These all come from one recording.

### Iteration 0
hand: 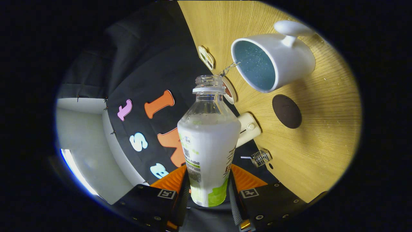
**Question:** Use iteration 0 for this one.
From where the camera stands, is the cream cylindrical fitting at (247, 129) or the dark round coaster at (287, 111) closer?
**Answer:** The dark round coaster, it seems.

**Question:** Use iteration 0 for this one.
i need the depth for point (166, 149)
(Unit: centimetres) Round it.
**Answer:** Its depth is about 76cm.


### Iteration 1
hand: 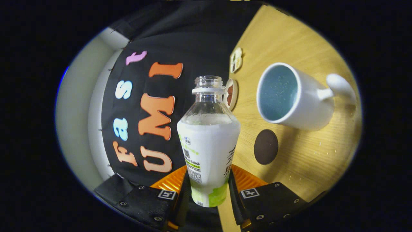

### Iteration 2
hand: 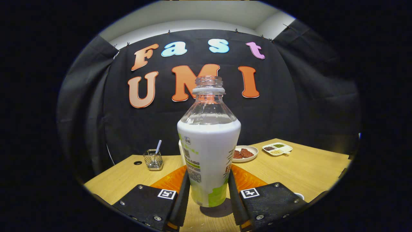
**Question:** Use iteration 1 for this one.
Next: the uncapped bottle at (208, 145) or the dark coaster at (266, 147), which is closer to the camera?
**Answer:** That's the uncapped bottle.

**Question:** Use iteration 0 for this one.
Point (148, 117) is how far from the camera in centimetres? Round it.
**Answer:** The camera is 78cm from point (148, 117).

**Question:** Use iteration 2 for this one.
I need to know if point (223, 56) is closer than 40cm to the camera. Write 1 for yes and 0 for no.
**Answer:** 0

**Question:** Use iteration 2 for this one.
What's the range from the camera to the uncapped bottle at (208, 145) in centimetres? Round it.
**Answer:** The depth is 8cm.

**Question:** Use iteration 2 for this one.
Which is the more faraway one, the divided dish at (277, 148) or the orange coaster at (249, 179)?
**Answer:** The divided dish is the more distant one.

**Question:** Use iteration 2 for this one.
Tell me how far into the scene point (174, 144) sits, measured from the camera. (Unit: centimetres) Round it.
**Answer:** It's 64cm away.

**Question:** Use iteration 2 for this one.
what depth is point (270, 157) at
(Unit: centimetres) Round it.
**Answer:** It's 41cm away.

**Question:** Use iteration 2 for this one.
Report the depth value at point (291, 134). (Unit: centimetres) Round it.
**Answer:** Maybe 77cm.

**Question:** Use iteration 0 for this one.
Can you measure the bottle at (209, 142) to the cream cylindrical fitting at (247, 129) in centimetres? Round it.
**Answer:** Just about 36cm.

